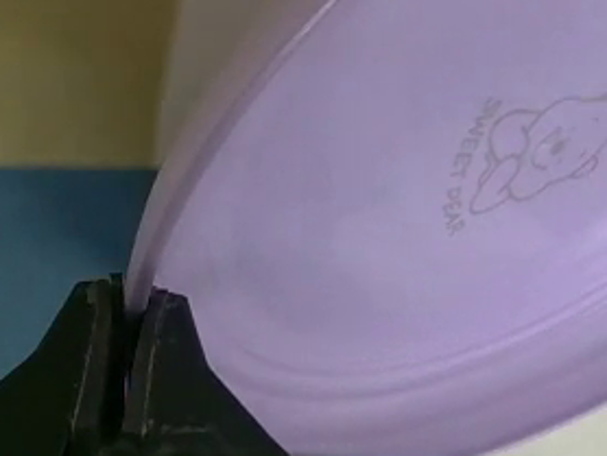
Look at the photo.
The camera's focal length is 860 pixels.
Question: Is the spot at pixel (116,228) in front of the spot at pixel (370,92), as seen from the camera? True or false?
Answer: false

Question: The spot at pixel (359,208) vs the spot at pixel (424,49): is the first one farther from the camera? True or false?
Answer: true

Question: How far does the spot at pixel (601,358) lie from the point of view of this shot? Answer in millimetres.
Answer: approximately 237 mm

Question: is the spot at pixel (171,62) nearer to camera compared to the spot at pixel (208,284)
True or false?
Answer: false

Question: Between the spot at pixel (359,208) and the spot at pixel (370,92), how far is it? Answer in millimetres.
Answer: approximately 29 mm

